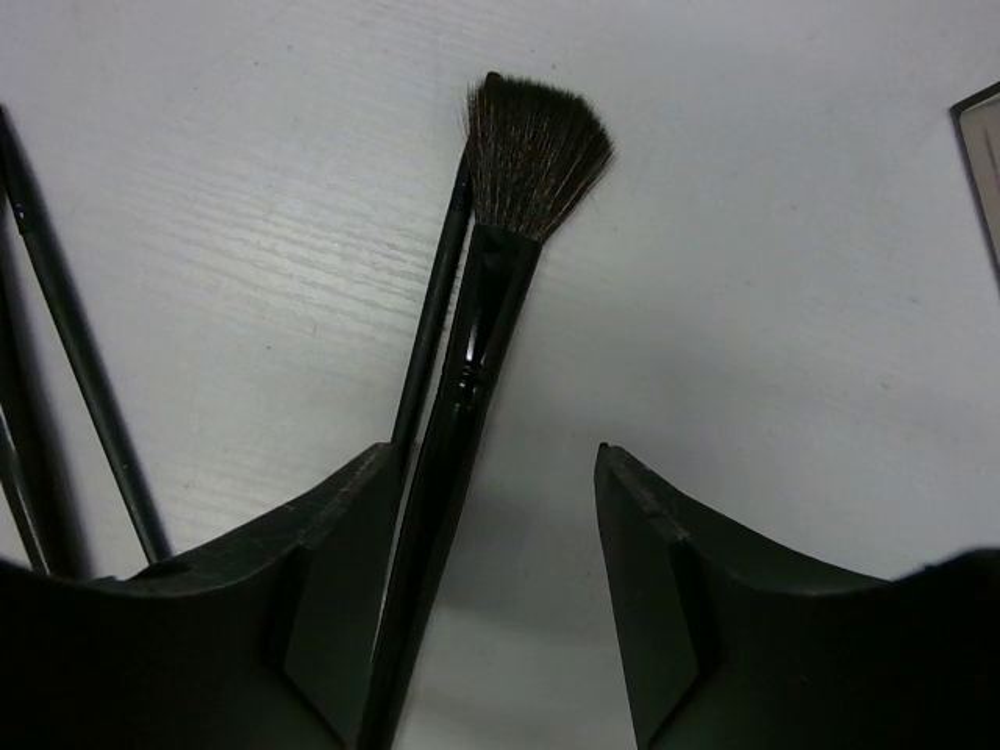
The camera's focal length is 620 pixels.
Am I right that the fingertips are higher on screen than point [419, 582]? yes
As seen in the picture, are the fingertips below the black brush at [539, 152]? yes
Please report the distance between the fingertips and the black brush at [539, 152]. roughly 7.8 cm
